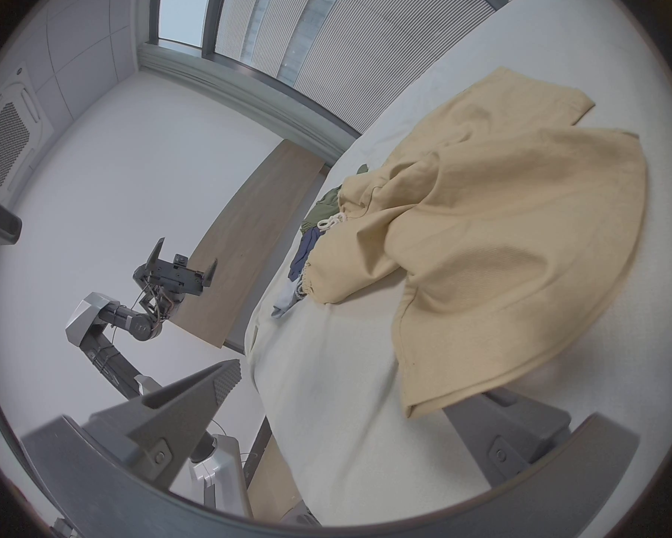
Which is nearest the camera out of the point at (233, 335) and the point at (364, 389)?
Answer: the point at (364, 389)
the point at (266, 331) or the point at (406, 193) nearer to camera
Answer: the point at (406, 193)
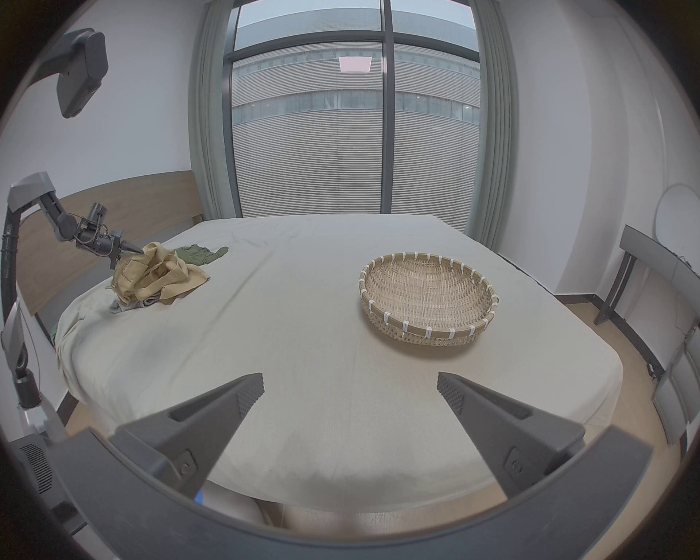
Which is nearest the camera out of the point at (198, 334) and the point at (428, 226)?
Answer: the point at (198, 334)
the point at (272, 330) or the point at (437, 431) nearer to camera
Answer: the point at (437, 431)
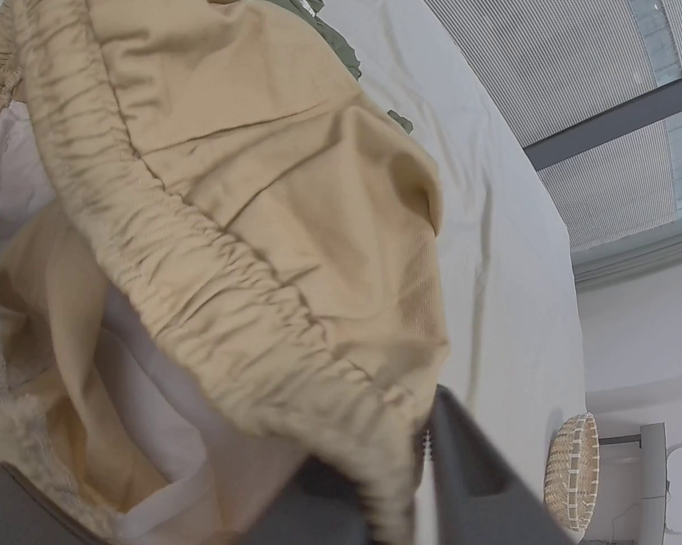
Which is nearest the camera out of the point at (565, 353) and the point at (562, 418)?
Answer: the point at (562, 418)
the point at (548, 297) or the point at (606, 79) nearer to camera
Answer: the point at (548, 297)
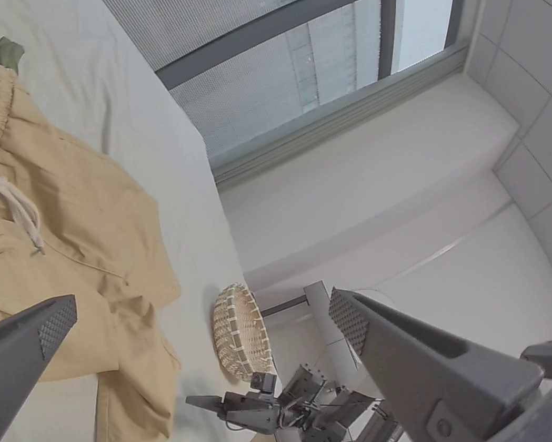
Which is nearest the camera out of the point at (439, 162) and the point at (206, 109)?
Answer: the point at (206, 109)
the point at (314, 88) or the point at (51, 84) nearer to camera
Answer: the point at (51, 84)
